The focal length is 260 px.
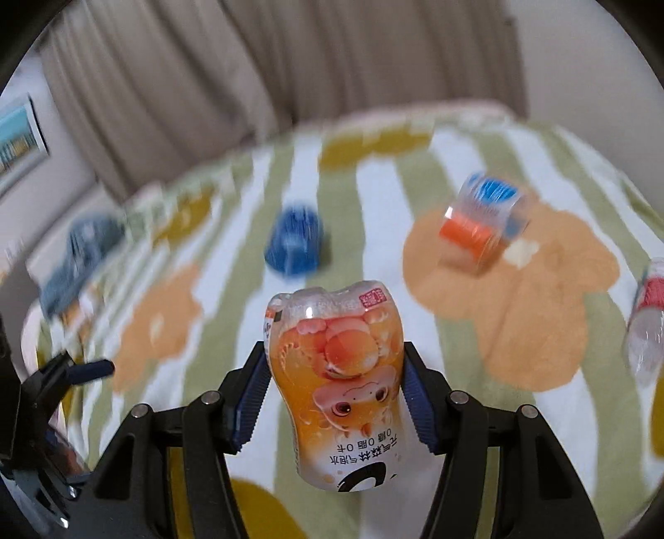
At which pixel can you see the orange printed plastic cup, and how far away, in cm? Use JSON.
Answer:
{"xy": [337, 331], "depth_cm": 8.6}

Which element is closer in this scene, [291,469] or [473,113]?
[291,469]

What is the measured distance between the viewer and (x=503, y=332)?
0.561 feet

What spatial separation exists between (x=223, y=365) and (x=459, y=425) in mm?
249

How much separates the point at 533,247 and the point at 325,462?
0.270m

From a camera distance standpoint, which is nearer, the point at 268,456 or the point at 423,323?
the point at 268,456

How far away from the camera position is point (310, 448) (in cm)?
9.1

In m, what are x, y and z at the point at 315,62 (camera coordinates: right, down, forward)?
(-0.066, -0.801, 0.675)

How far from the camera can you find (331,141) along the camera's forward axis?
549 millimetres

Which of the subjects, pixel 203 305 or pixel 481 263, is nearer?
pixel 481 263

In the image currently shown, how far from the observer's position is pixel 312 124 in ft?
2.829

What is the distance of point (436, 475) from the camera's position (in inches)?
4.83

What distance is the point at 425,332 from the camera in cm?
20.5

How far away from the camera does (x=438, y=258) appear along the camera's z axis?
255mm

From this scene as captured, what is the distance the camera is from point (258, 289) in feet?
1.047

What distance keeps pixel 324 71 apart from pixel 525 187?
0.832 m

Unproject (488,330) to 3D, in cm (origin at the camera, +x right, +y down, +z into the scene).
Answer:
(12.7, 4.0, 17.9)

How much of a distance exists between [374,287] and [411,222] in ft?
0.737
